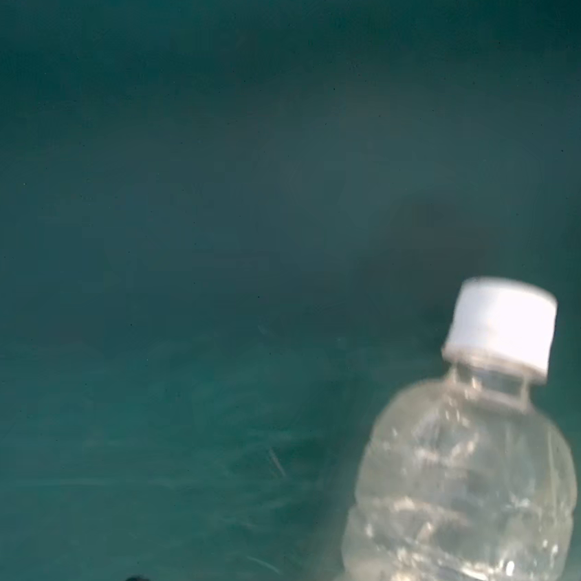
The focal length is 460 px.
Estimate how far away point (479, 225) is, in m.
0.178
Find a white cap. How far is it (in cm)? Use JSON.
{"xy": [502, 326], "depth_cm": 13.7}
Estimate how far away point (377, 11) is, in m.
0.181
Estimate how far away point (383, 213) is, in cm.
17.6
